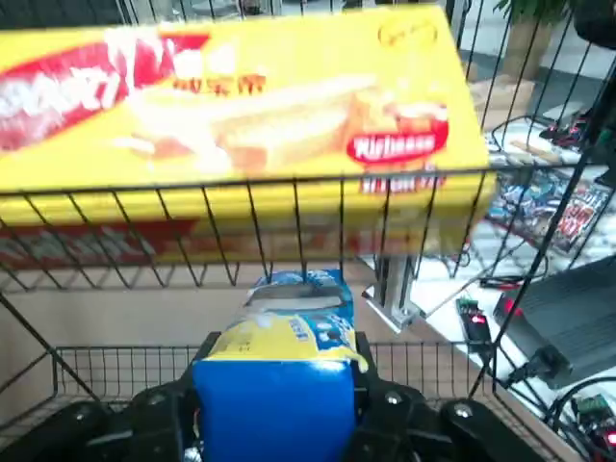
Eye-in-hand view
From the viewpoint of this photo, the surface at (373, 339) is 515 millimetres away.
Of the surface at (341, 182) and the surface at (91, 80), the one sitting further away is the surface at (91, 80).
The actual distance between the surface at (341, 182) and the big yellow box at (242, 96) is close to 53 millimetres.
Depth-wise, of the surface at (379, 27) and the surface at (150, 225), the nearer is the surface at (150, 225).
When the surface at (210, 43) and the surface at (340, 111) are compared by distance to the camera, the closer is the surface at (340, 111).
